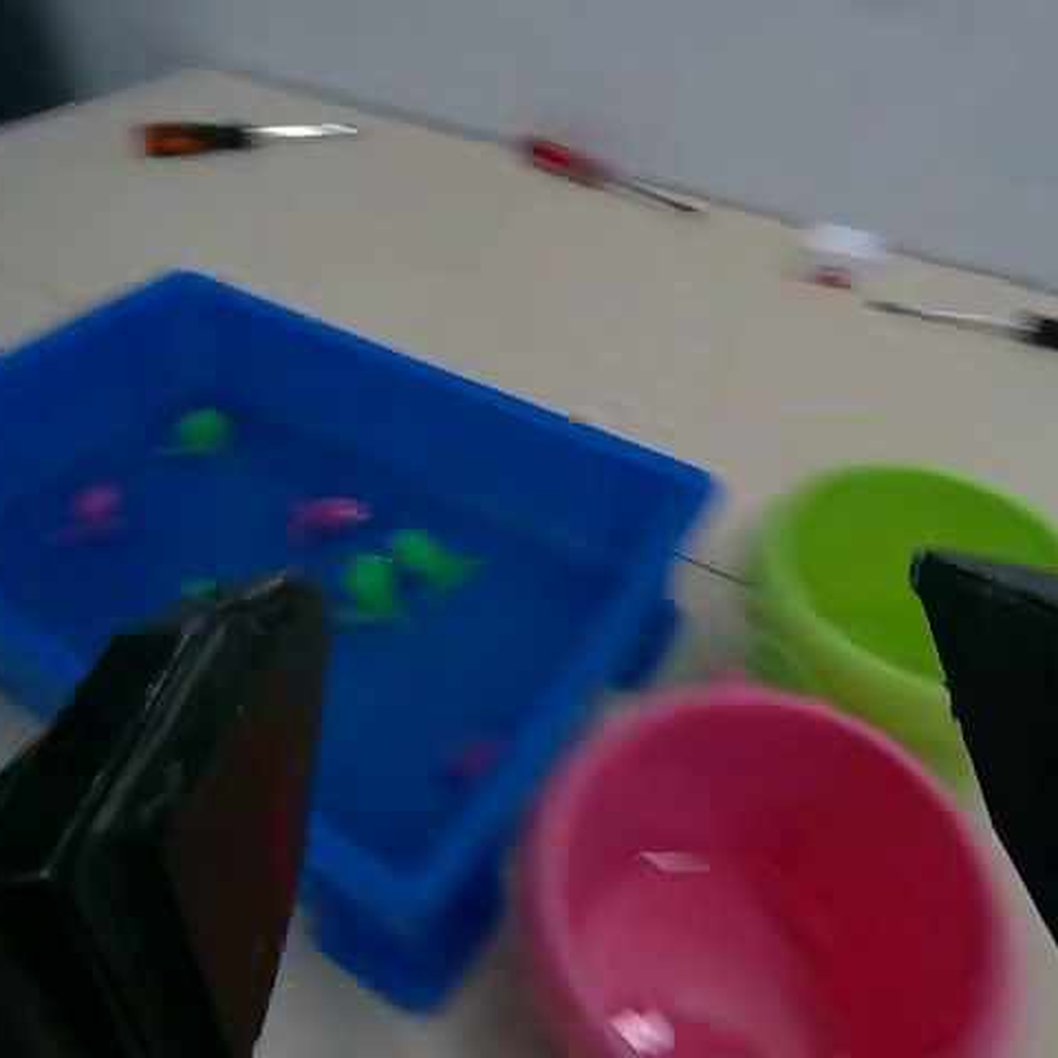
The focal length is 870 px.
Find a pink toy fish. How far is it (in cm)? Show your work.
Pixel: (316, 516)
Opposite edges: (290, 518), (369, 511)
Size in pixels = √((369 − 290)² + (518 − 511)²) = 79 px
Actual size ≈ 3.4 cm
Distance from the camera = focal length × actual size ÷ size in pixels = 870 × 3.4 ÷ 79 = 37.4 cm
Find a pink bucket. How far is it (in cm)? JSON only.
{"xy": [757, 887], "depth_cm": 26.1}
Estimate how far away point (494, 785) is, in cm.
22.7
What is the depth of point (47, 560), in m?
0.349
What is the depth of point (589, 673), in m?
0.252
